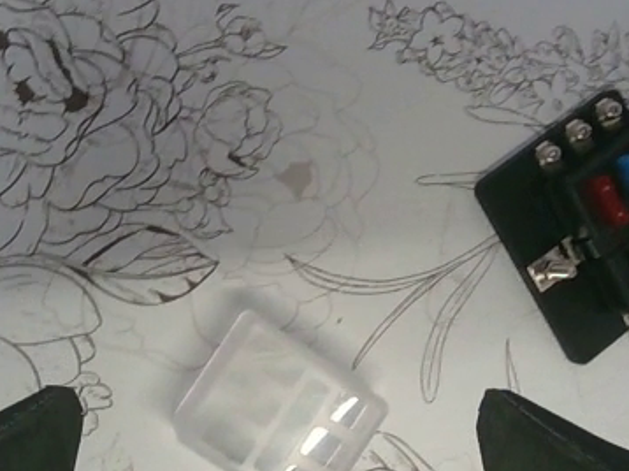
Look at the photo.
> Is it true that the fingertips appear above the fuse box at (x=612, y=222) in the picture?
No.
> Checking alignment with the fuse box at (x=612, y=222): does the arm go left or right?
Confirmed: right.
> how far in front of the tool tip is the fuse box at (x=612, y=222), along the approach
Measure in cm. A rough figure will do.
Approximately 10 centimetres.
